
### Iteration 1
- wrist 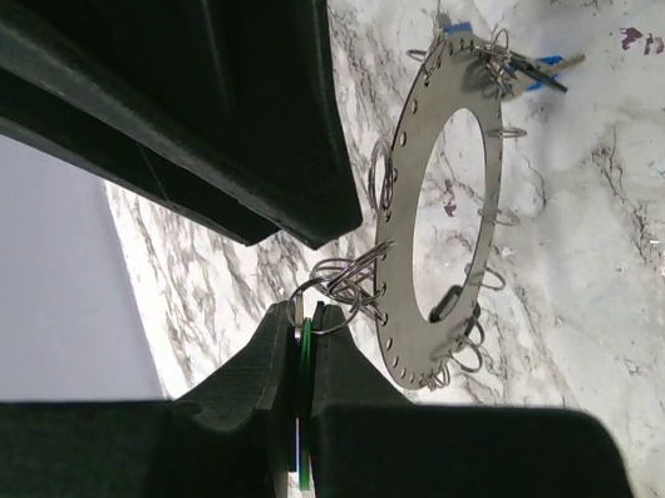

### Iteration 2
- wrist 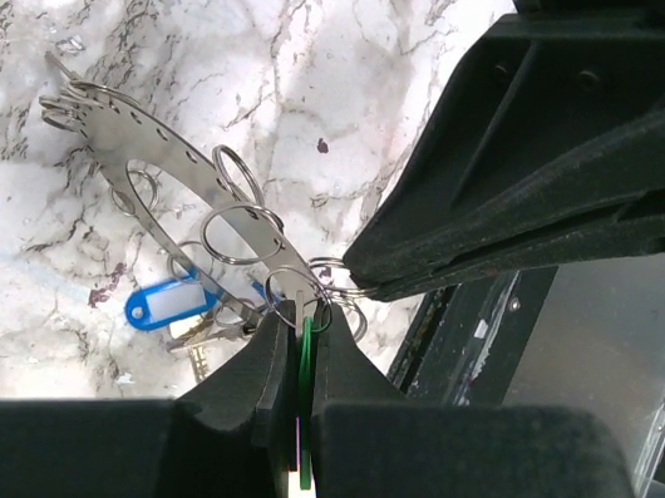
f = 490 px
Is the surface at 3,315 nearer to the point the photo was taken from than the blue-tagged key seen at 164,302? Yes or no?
Yes
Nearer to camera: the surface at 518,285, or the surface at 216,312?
The surface at 216,312 is the nearer one.
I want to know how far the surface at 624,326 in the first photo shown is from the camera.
277 mm from the camera.
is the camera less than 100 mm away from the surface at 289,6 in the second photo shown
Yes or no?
No
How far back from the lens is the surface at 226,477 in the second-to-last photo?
Close to 52 mm.
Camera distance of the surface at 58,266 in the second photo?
Around 226 mm.
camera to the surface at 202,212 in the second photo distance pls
About 263 mm.
